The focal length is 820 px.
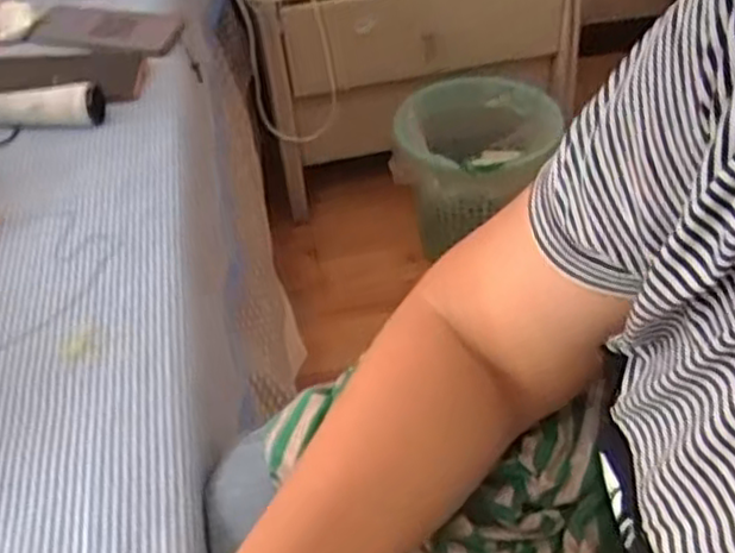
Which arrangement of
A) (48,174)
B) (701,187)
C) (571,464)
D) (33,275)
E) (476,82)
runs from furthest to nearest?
(476,82)
(48,174)
(33,275)
(571,464)
(701,187)

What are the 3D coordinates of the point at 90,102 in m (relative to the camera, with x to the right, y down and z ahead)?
(-0.266, -0.167, 0.791)

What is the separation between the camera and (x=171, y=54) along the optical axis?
0.903 meters

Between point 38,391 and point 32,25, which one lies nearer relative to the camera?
point 38,391

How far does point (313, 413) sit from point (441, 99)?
2.862 ft

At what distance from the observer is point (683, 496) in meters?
0.308

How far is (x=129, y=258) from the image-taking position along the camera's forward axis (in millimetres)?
668

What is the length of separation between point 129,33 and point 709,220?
2.528ft

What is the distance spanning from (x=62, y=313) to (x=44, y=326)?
16 millimetres

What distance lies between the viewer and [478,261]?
0.400 metres

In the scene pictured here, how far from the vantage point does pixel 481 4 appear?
133.8 centimetres

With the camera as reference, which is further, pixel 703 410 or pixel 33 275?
pixel 33 275

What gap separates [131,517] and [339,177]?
1.009 meters

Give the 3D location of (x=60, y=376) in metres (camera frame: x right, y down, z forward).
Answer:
(-0.213, 0.069, 0.570)

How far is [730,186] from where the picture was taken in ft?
0.915

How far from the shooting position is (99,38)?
901mm

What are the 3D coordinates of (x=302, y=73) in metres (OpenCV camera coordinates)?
(-0.099, -0.310, 1.253)

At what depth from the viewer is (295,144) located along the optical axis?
1.334 metres

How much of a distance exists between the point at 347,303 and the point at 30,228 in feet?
2.221

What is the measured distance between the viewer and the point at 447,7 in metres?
1.314

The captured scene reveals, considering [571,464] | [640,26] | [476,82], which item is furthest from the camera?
[640,26]

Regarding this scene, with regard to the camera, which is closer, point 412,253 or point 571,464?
point 571,464

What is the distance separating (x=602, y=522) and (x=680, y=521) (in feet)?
0.411
